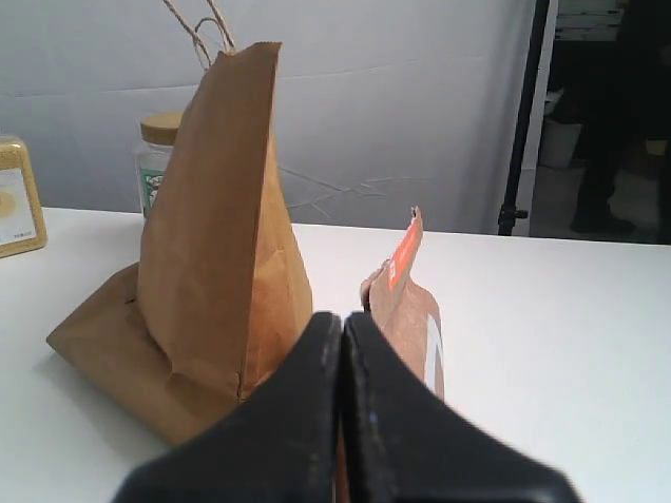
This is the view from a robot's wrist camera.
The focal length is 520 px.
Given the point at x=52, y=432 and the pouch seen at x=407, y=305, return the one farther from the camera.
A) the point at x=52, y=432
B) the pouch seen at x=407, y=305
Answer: A
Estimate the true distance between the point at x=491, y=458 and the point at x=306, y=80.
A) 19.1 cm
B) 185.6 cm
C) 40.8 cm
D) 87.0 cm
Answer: D
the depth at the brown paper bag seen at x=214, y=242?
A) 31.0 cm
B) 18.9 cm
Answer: A
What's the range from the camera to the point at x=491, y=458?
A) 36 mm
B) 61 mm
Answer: B
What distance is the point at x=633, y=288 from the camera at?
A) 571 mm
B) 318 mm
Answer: A
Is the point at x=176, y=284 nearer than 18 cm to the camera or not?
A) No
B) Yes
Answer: A
